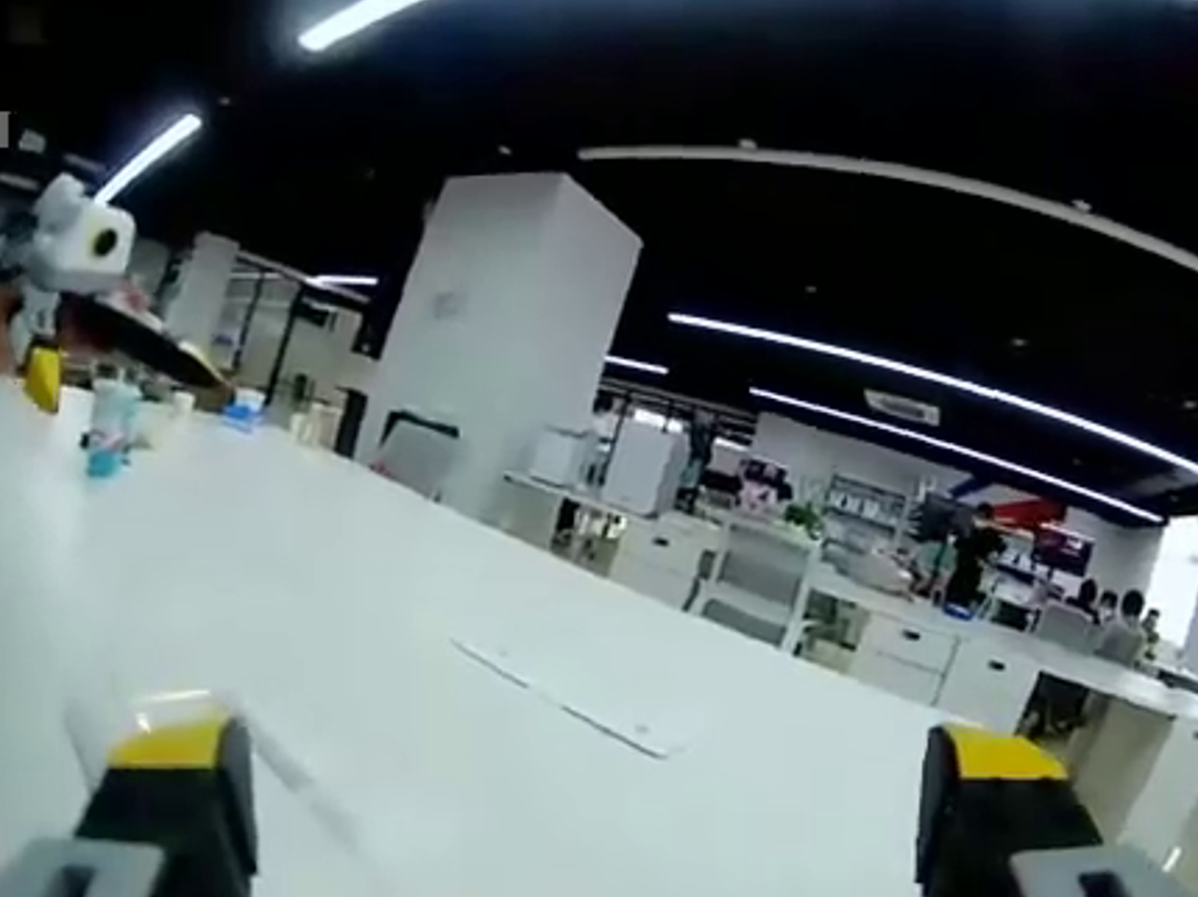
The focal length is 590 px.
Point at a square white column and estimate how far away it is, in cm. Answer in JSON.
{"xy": [505, 332], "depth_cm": 330.7}
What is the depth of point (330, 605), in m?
0.665
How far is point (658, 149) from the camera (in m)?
2.841
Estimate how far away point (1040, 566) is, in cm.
397.0
